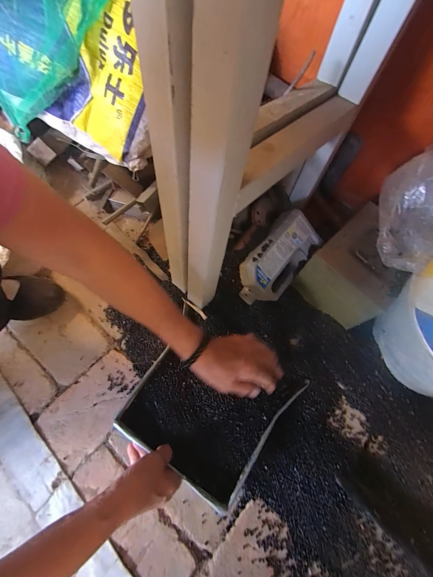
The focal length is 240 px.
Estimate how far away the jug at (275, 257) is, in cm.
51.8
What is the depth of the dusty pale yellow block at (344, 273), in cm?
51.0
